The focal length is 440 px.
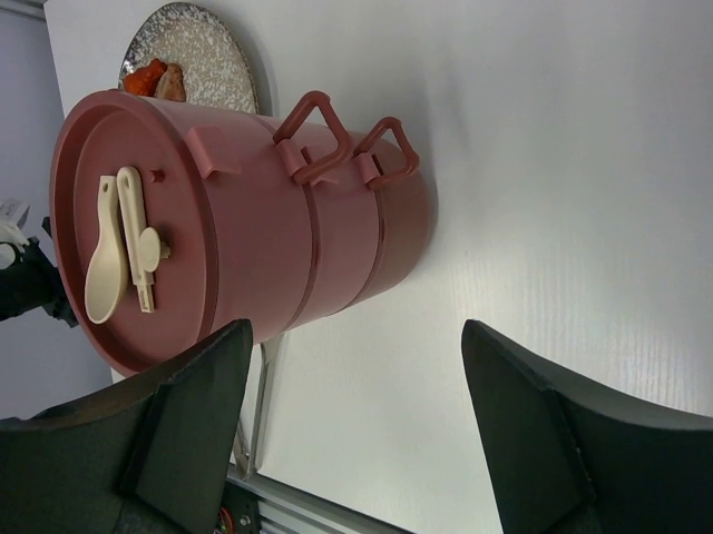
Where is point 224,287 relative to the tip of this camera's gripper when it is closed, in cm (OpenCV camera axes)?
(-5.8, -1.3, 4.1)

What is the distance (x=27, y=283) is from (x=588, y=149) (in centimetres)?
59.2

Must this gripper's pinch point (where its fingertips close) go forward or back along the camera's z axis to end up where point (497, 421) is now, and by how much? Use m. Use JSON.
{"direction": "back", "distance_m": 0.037}

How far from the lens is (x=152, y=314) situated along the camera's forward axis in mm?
224

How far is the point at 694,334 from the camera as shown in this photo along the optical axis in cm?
27.9

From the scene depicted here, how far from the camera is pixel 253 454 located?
557mm

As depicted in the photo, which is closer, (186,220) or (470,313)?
(186,220)

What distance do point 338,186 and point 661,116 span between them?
0.683 feet

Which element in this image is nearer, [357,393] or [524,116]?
[524,116]

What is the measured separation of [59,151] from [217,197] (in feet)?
0.383

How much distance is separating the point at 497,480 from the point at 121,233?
20.6cm

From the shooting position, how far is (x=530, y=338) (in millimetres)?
340

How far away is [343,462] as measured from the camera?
479mm

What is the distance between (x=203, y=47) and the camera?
48.2 centimetres

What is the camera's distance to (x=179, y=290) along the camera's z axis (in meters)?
0.205

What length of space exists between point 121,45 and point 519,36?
0.533 meters

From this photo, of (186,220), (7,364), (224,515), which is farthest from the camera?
(7,364)

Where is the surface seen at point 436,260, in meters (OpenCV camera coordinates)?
(0.064, -0.009, 0.375)

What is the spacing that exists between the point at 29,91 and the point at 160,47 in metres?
0.351

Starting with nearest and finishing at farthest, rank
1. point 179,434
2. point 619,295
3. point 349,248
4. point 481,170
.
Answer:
point 179,434
point 349,248
point 619,295
point 481,170

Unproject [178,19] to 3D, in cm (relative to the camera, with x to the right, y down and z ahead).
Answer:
(-20.6, -28.5, 48.7)

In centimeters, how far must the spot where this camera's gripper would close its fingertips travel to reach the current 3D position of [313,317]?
13.3

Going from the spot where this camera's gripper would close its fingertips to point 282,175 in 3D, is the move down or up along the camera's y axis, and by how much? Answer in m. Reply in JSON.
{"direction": "up", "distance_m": 0.067}

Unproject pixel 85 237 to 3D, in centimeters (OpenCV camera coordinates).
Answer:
(-16.1, -2.0, 25.2)

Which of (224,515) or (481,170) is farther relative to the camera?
(224,515)

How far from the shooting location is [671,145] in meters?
0.270

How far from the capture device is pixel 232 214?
7.45 inches
